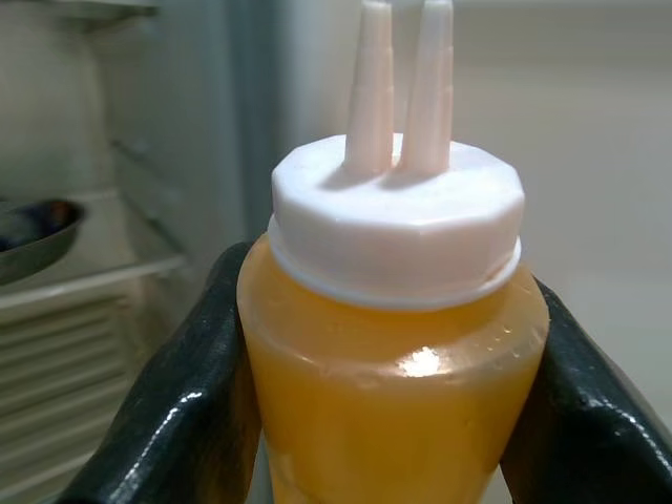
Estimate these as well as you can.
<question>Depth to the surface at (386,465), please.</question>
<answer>6.1cm</answer>
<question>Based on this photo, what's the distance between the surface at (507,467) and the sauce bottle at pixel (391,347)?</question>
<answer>3.3cm</answer>
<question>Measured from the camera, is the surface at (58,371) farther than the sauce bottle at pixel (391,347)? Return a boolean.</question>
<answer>true</answer>
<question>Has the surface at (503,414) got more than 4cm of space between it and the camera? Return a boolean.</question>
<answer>true</answer>
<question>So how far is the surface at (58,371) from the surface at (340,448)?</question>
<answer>47.7cm</answer>
